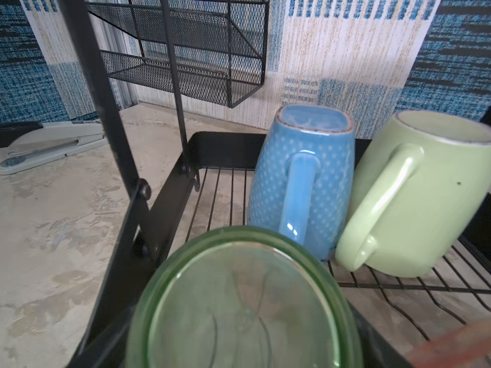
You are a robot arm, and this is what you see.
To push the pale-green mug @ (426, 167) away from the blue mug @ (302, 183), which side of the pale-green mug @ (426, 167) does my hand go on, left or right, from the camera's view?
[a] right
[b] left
b
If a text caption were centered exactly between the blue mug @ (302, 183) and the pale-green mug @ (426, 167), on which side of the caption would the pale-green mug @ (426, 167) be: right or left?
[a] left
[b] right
b
